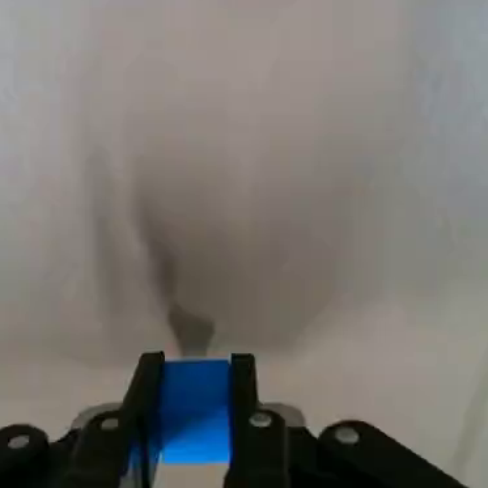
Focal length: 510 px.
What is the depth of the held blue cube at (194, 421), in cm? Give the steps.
True span ≈ 2.6 cm
Opposite edges: (194, 360), (194, 463)
Span in the image = 463 − 360 = 103 px
Distance from the camera = focal length × true span / span in the image = 510 × 2.6 / 103 = 12.9 cm
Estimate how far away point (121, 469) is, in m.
0.091
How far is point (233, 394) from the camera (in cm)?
12.3
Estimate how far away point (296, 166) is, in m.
0.145
